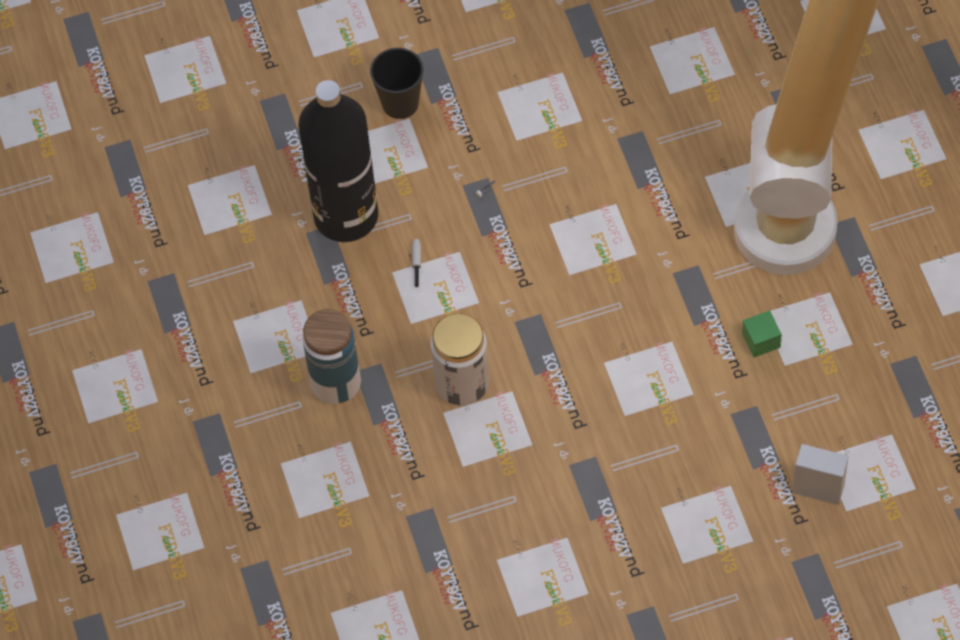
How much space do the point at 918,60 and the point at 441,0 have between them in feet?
2.174

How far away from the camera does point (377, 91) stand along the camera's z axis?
14.509 feet

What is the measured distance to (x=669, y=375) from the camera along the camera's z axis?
168.25 inches

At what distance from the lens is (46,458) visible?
13.947 feet

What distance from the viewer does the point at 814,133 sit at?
4.070m

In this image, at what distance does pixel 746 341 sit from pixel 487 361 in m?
0.346

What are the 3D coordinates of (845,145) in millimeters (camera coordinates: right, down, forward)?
(492, -235, 4427)

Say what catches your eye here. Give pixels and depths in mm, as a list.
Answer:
- cup (397, 81): 4480 mm
- box (820, 474): 4115 mm

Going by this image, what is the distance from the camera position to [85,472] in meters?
4.239

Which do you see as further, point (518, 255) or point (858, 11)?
point (518, 255)

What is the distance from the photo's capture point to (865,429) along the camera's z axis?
4226mm

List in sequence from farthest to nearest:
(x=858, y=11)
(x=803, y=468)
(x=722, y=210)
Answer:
1. (x=722, y=210)
2. (x=803, y=468)
3. (x=858, y=11)

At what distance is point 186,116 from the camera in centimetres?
448.8

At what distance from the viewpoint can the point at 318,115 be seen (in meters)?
4.156

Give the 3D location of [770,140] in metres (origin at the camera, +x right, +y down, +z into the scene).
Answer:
(0.366, -0.226, 4.142)

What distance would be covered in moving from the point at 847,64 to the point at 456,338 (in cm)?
61.6

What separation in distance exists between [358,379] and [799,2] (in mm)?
839

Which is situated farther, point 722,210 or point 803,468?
point 722,210
